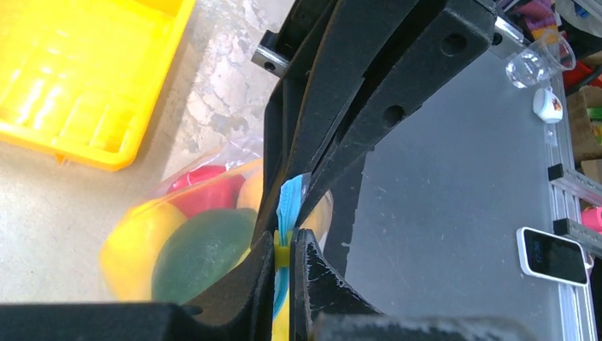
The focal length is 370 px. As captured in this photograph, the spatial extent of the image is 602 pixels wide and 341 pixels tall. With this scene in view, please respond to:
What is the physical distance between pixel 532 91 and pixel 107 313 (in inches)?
36.22

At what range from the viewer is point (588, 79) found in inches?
92.39

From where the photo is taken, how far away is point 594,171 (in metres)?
2.045

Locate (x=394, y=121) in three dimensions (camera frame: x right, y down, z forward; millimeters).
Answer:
(36, -19, 140)

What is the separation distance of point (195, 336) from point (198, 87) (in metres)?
0.443

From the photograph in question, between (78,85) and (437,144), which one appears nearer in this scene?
(78,85)

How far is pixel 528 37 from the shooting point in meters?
0.847

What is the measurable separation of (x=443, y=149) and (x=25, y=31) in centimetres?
56.8

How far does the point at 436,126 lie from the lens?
60.1 cm

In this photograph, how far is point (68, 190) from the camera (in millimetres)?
354

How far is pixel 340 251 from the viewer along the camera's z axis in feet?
1.459

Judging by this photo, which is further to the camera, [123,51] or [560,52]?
[560,52]

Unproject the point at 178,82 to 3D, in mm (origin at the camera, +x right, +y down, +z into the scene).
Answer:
(-146, -105, 443)

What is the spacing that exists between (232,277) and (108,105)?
0.370 meters

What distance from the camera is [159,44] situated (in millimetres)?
447

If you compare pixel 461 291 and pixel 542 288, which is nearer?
pixel 461 291

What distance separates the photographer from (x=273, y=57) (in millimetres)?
183

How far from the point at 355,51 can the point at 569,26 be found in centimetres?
181.0

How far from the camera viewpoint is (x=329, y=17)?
0.136m

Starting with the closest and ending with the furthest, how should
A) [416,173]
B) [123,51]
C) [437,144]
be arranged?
[123,51] < [416,173] < [437,144]

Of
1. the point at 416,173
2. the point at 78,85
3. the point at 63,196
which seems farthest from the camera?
the point at 416,173

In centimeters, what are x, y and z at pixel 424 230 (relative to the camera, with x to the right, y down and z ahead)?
(17.5, 8.5, 51.3)

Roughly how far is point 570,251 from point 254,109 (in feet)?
1.936
